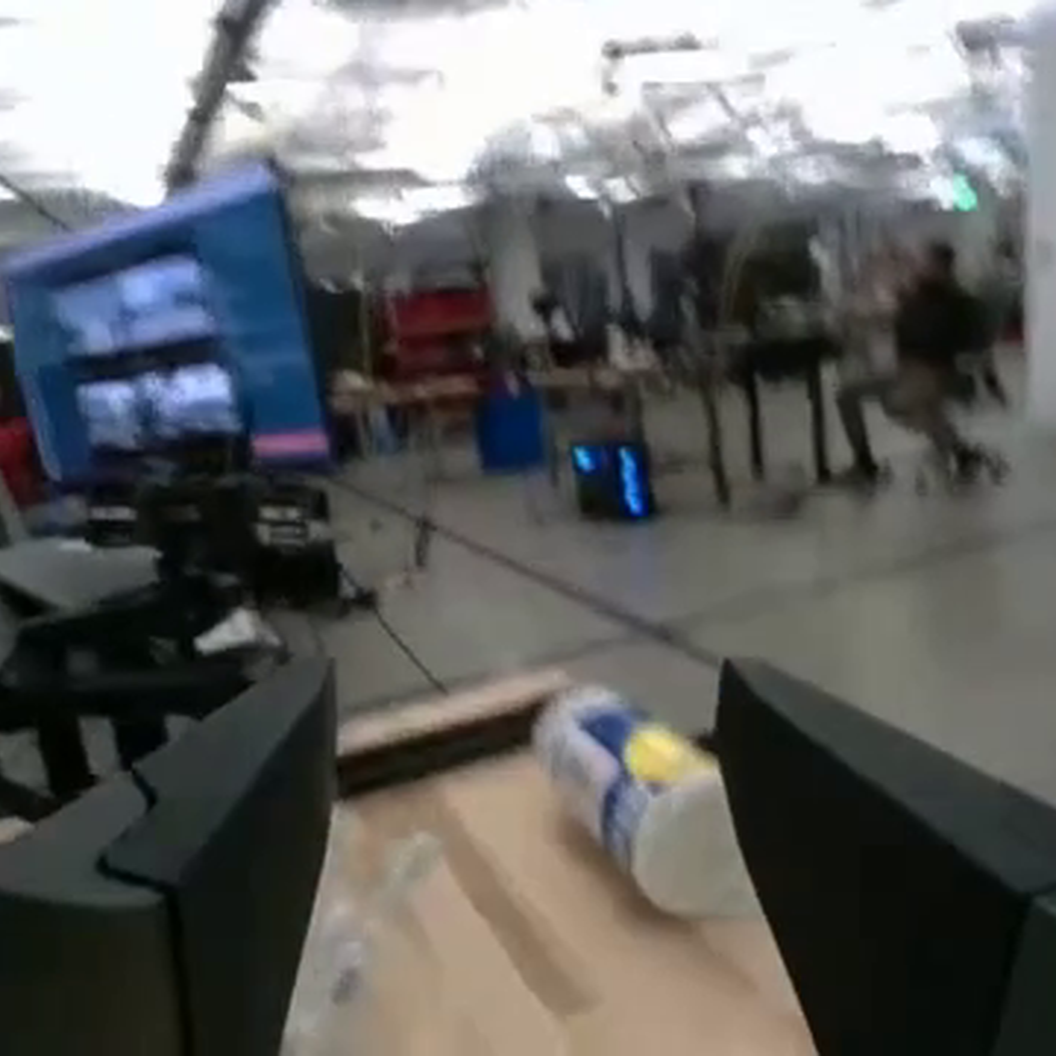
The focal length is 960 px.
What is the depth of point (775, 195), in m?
5.85
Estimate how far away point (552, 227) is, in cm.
617.9
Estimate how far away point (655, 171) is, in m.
5.96
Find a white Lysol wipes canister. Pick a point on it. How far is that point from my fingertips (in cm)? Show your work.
Where the fingertips would meet: at (532, 696), depth ~ 10.9 cm
White Lysol wipes canister: at (635, 778), depth ~ 71.1 cm
Ahead = object depth - fingertip depth = 71.1 - 10.9 = 60.2 cm
Right of the fingertips ~ 13.5 cm
Down from the fingertips ~ 16.4 cm
Straight-line distance = sqrt(ahead**2 + right**2 + down**2) = sqrt(60.2**2 + 13.5**2 + 16.4**2) = 63.8 cm
